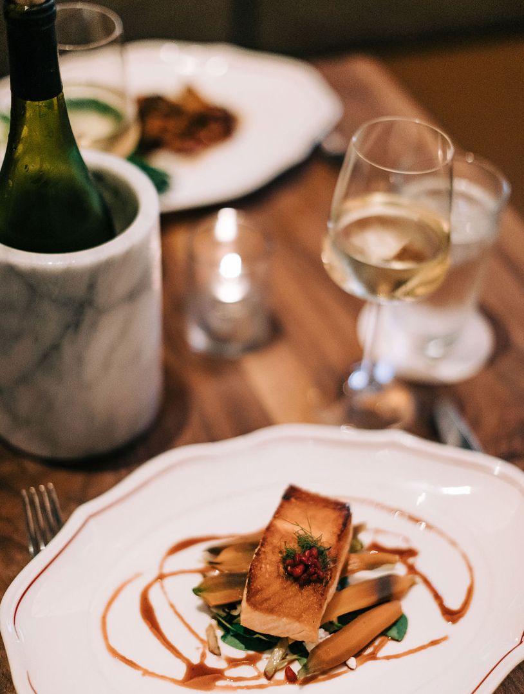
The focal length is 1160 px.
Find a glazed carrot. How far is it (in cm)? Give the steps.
Pixel: (351, 638)
Endpoints: (299, 675), (400, 604)
Apparent span = sqrt((400 - 299)**2 + (675 - 604)**2) = 123 px
Real span ~ 6.8 cm
Depth = focal length * real span / apparent span = 1160 * 6.8 / 123 = 64.1 cm
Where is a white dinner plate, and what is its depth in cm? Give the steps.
Pixel: (257, 105)
Endpoints: (131, 90), (328, 132)
Apparent span = sqrt((328 - 131)**2 + (132 - 90)**2) = 201 px
Real span ~ 18.2 cm
Depth = focal length * real span / apparent span = 1160 * 18.2 / 201 = 105.0 cm
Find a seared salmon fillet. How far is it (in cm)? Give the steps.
Pixel: (272, 577)
Endpoints: (271, 633), (320, 496)
Apparent span = sqrt((320 - 271)**2 + (633 - 496)**2) = 145 px
Real span ~ 8.0 cm
Depth = focal length * real span / apparent span = 1160 * 8.0 / 145 = 64.0 cm
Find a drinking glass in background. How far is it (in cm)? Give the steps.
Pixel: (389, 246)
Endpoints: (367, 427), (403, 119)
Apparent span = sqrt((403 - 367)**2 + (427 - 119)**2) = 310 px
Real span ~ 19.8 cm
Depth = focal length * real span / apparent span = 1160 * 19.8 / 310 = 74.1 cm
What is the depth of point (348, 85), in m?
1.11
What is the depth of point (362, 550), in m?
0.69
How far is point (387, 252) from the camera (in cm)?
73.0
